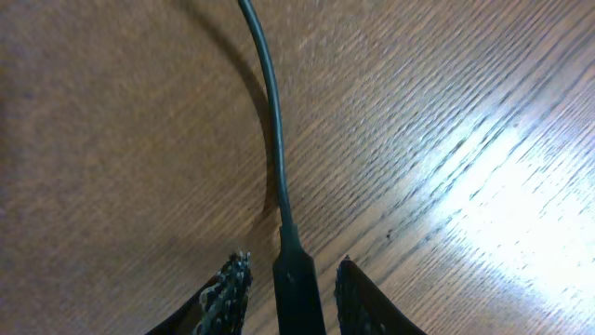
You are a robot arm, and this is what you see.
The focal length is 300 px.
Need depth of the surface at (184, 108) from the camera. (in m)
0.108 meters
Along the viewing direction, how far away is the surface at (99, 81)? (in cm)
10.4 centimeters
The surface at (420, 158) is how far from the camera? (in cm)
12.2 centimeters
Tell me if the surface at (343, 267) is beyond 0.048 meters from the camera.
yes
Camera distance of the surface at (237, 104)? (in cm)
11.1 centimeters
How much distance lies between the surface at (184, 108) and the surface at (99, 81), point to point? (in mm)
30 millimeters
